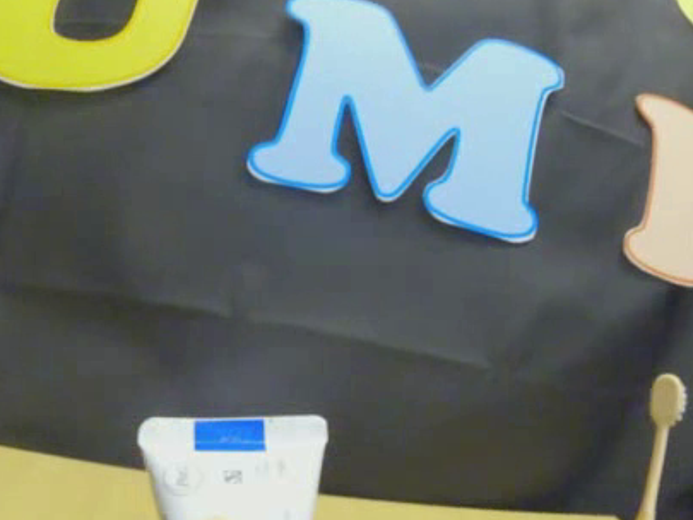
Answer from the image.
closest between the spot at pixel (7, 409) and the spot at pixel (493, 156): The spot at pixel (7, 409).
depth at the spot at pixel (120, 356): 0.690 m.
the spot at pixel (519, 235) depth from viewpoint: 0.810 m.
